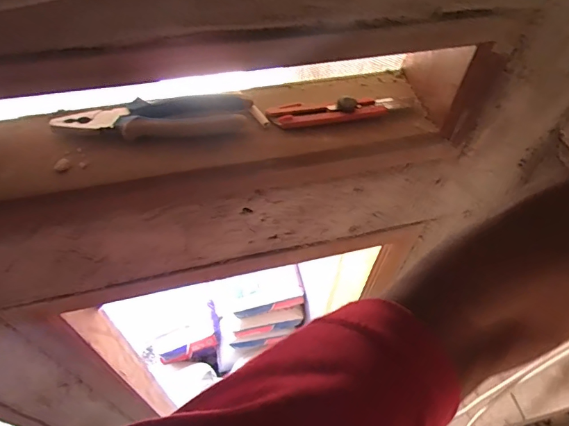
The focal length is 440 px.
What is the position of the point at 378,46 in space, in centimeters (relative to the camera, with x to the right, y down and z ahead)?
(8.2, -14.4, 37.8)

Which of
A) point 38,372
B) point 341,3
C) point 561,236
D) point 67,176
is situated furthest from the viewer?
point 38,372

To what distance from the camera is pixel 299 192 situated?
0.518 meters

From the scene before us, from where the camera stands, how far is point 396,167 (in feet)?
1.698

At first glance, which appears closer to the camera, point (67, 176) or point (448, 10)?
point (448, 10)

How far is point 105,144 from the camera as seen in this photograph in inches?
17.91

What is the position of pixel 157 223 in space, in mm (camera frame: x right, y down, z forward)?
(-143, 11, 501)

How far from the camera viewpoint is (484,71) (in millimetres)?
428

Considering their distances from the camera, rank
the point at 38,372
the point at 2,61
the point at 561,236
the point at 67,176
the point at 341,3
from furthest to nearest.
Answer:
the point at 38,372
the point at 67,176
the point at 341,3
the point at 2,61
the point at 561,236

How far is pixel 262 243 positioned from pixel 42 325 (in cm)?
33.1

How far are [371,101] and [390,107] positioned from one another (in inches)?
0.90

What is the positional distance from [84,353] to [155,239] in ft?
1.134

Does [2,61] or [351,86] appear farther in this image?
[351,86]

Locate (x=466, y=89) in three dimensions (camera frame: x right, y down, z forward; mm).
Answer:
(188, -127, 446)

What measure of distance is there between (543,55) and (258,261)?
42.6 cm

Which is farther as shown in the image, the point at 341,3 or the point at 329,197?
the point at 329,197

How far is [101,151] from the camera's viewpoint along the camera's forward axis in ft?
1.496

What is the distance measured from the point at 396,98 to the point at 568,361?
0.446 meters

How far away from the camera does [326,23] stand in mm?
344

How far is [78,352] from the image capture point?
0.733 metres

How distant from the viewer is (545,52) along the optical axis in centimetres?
42.7

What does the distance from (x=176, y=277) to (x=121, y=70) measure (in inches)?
12.40

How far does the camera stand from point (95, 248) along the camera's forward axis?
1.682 feet
